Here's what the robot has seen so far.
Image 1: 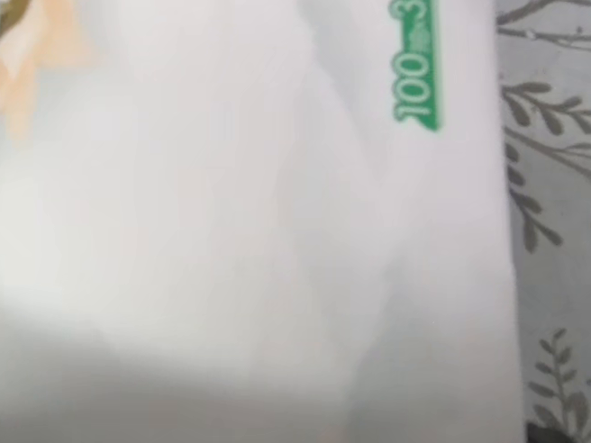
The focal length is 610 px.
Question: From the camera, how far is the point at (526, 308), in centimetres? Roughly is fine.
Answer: 15 centimeters

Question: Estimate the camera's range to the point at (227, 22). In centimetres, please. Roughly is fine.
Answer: 10 centimeters

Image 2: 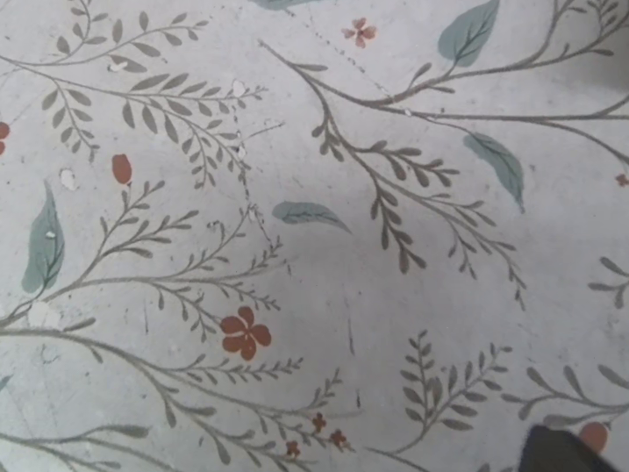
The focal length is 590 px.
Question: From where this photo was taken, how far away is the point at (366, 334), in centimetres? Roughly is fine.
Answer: 19 centimeters

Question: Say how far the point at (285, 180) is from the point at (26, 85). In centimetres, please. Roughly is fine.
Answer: 9 centimeters

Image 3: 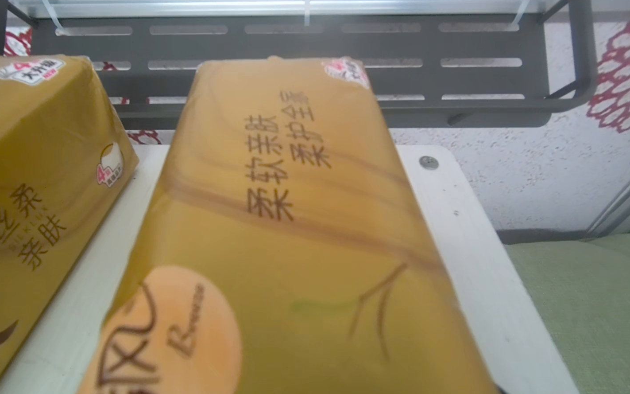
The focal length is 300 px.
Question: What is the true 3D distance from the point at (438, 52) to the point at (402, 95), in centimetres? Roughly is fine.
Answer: 5 centimeters

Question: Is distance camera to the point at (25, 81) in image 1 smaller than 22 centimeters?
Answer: Yep

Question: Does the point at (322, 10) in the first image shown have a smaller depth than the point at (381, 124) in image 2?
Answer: Yep

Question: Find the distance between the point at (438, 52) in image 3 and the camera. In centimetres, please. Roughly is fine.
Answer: 28 centimeters

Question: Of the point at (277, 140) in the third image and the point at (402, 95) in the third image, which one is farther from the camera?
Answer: The point at (402, 95) in the third image

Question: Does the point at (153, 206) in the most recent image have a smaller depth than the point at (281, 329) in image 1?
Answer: Yep

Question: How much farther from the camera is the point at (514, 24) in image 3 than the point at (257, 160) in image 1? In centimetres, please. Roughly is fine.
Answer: 19 centimeters

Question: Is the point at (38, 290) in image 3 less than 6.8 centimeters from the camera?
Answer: Nope

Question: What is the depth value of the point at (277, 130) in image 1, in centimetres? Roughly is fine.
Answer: 10 centimeters

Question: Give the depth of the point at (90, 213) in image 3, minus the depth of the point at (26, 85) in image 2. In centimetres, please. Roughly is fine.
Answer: -4 centimeters

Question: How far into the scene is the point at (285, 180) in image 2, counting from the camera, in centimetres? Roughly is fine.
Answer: 19 centimeters

